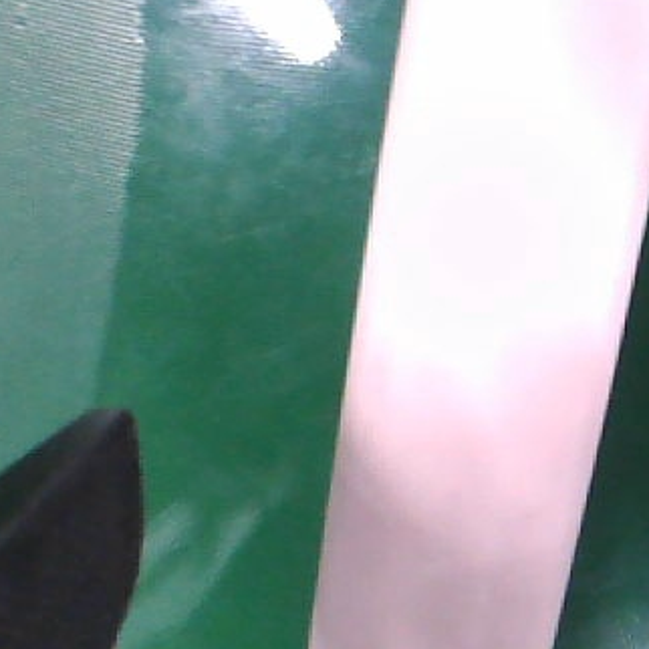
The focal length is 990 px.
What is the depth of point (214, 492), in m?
0.215
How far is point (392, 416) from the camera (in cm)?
15.0
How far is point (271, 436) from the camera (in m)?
0.211
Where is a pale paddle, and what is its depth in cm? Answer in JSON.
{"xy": [502, 287], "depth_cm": 14.1}
